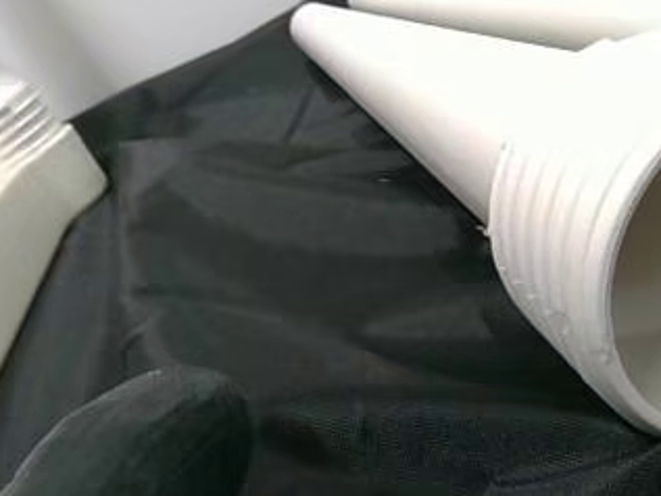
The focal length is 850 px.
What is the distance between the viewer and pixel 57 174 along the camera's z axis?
0.459 m

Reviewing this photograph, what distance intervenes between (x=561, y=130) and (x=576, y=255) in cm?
1.9

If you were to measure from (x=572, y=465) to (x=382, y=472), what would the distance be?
32 millimetres

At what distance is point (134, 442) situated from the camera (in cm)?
7.6

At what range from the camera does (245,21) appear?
1.857ft

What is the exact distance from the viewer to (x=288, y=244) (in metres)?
0.254

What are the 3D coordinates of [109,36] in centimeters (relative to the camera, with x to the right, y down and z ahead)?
(-13.7, -13.2, 55.9)

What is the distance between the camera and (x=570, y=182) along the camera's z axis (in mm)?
97

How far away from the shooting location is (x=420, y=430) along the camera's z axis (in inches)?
5.56

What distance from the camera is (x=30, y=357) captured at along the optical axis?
1.019 feet

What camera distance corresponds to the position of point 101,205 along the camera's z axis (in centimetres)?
44.9

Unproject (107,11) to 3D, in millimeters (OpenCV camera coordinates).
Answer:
(-137, -147, 555)

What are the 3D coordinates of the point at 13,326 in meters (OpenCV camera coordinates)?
(-0.123, 0.031, 0.344)

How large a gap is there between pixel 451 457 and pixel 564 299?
0.046m

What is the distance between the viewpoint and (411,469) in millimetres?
135
